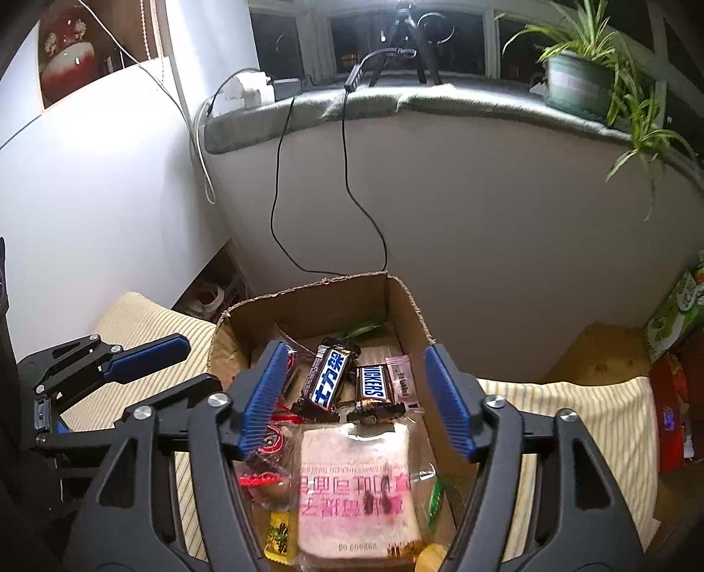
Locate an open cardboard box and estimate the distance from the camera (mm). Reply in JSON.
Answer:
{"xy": [406, 308], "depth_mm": 223}

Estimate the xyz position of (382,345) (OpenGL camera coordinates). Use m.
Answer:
(0.027, -0.064, -0.254)

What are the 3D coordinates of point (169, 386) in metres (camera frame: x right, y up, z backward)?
(-0.213, -0.125, -0.242)

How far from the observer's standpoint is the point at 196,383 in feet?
0.341

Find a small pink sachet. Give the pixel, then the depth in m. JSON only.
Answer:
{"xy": [400, 380], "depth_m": 0.216}

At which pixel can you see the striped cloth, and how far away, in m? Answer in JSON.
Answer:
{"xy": [145, 320], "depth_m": 0.319}

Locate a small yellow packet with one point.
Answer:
(276, 537)

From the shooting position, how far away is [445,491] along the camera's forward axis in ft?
0.479

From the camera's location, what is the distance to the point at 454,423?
0.072m

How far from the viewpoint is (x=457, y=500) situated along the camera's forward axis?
0.130m

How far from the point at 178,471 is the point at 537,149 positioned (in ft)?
1.970

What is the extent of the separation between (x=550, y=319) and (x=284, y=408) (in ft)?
1.972

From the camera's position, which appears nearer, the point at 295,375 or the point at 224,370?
the point at 224,370

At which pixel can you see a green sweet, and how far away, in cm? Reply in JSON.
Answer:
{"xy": [435, 497], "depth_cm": 13.2}

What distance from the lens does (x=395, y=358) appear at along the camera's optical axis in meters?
0.227

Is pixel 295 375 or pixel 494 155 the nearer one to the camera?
pixel 295 375

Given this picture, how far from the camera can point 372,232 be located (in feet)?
1.691

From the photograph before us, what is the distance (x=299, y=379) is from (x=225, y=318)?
8.9 cm

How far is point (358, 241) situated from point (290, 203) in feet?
0.518

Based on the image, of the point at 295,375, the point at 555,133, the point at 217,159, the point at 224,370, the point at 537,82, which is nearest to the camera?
the point at 224,370

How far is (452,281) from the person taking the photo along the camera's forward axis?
53.6 cm

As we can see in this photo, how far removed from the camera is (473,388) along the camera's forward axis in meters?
0.078
